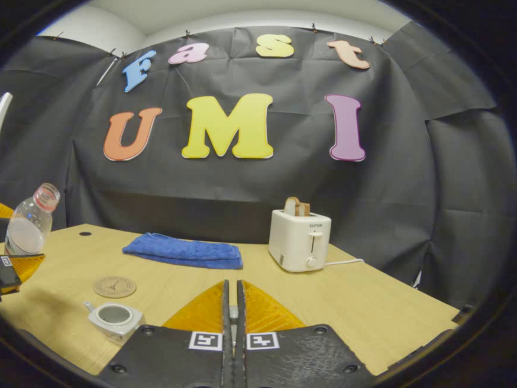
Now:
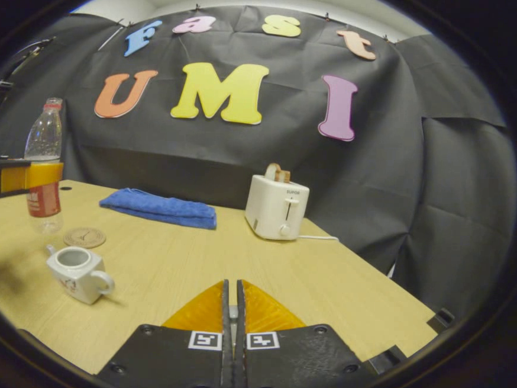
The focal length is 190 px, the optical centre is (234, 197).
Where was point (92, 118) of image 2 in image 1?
[103, 161]
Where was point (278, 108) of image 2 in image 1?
[287, 138]
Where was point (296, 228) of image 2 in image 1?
[321, 258]
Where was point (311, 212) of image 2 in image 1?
[334, 238]
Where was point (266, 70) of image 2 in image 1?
[269, 98]
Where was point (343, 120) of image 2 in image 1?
[353, 140]
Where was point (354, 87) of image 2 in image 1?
[357, 104]
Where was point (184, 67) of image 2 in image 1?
[188, 103]
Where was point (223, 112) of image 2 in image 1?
[235, 149]
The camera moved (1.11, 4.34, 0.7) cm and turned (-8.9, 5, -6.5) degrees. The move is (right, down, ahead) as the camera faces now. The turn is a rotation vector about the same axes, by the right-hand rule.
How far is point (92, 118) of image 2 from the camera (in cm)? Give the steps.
Match in image 1: (103, 161)
Lens distortion: too large to triangulate
Depth: about 61.3 cm
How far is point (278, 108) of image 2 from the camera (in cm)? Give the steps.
Match in image 1: (287, 138)
Lens distortion: too large to triangulate
Depth: about 59.8 cm
